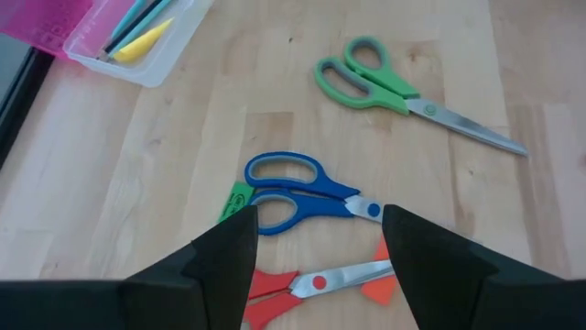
From this camera angle, which side of the red scissors should you avoid searching to find the metal blade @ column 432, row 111: left or right?
A: left
B: right
Answer: A
Reading the picture upward from its lower edge, which comes last, the green eraser or the metal blade?
A: the green eraser
B: the metal blade
Answer: B
Would the metal blade get closer to the centre if the camera's view shifted right?
A: yes
B: no
Answer: A
